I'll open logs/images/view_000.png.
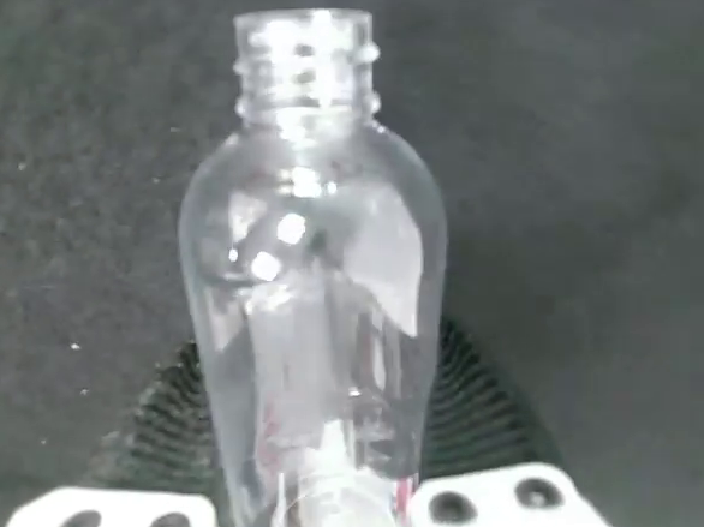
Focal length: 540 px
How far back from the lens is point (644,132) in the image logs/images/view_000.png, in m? Somewhere near 0.134 m.
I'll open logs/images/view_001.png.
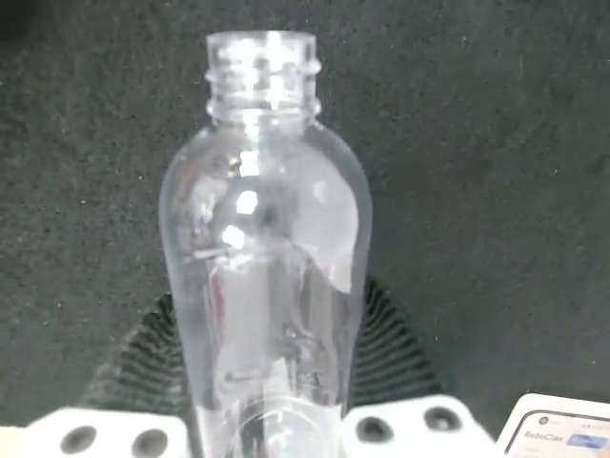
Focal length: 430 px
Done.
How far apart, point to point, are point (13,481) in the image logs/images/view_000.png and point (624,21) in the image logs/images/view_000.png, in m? Approximately 0.210 m.
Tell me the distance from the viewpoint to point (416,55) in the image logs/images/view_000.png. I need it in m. Roughly 0.126 m from the viewpoint.
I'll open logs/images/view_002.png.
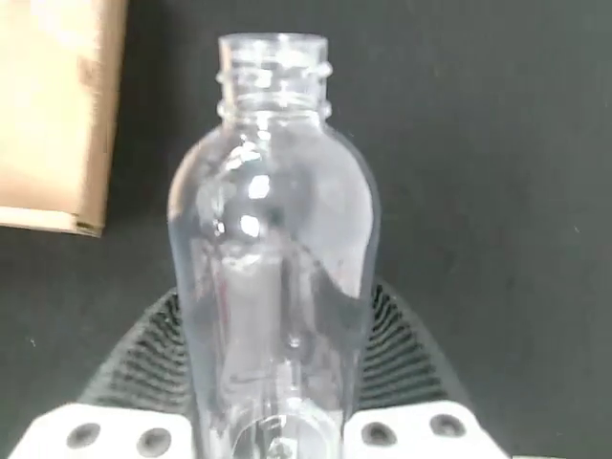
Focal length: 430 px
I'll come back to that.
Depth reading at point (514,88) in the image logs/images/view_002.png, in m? It's roughly 0.294 m from the lens.
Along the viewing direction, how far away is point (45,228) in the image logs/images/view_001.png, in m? Maybe 0.179 m.
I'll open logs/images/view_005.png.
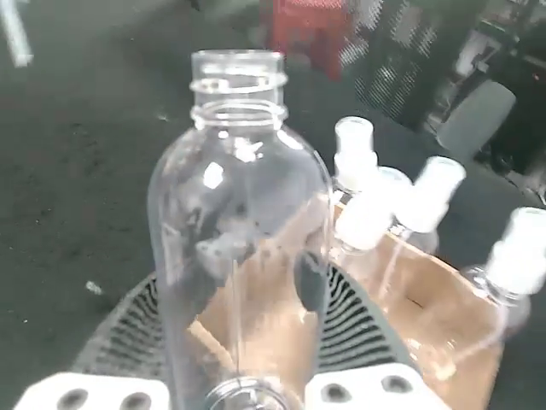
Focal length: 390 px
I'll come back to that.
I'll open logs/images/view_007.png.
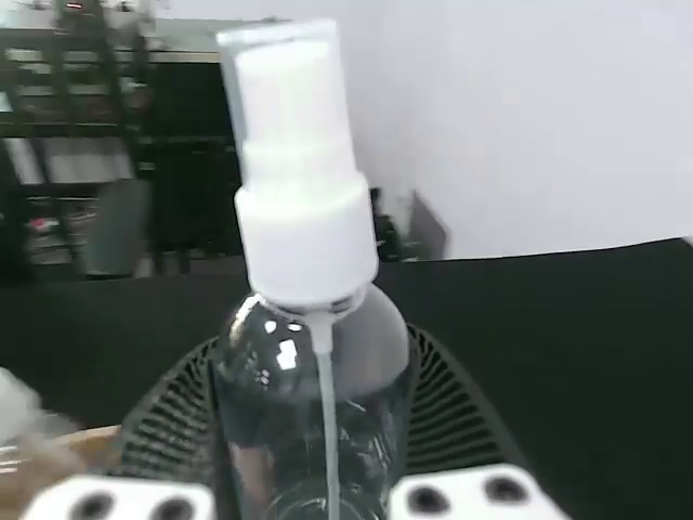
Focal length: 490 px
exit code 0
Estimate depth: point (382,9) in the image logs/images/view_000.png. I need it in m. Roughly 0.121 m from the viewpoint.
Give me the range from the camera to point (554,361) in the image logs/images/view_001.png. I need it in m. It's about 0.225 m away.
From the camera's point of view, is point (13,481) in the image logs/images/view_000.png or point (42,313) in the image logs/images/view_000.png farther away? Point (13,481) in the image logs/images/view_000.png, by depth.
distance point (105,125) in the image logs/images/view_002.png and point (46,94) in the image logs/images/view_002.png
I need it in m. Roughly 0.039 m.
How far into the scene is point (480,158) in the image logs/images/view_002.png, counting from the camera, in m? 0.286 m or so.
